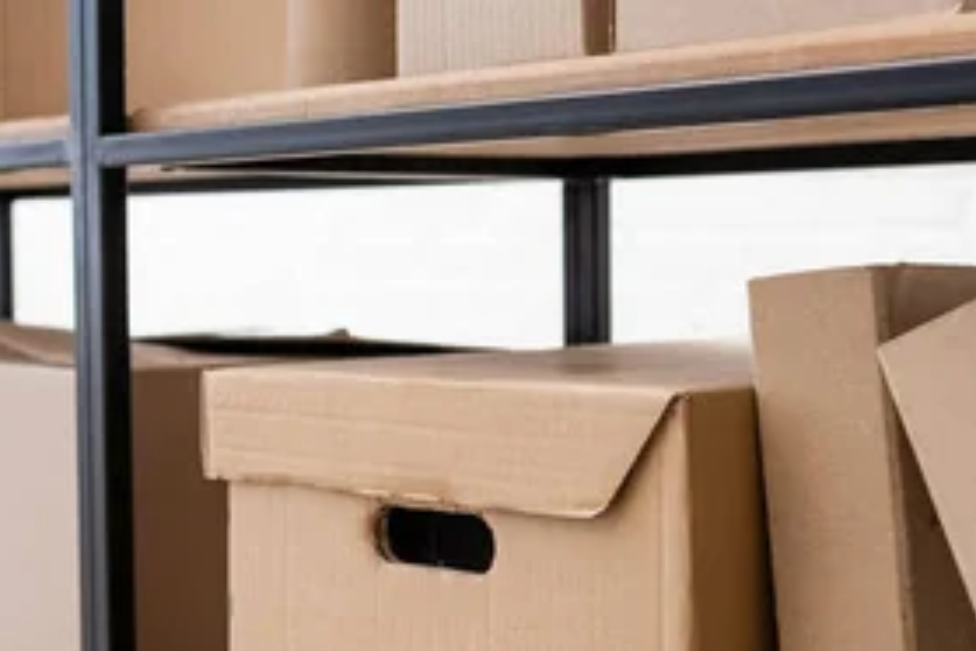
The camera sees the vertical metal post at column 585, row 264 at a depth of two hundred sixty-five centimetres.
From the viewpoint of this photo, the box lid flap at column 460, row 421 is one hundred ninety-seven centimetres away.
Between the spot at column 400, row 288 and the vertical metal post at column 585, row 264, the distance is eighty-four centimetres.
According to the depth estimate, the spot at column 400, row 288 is three hundred forty-seven centimetres from the camera.
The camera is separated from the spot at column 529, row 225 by three hundred thirty-two centimetres.
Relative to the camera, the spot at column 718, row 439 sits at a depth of one hundred eighty-nine centimetres.
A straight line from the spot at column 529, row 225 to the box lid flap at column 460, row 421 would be one hundred thirty-five centimetres long.
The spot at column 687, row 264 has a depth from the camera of three hundred eighteen centimetres.
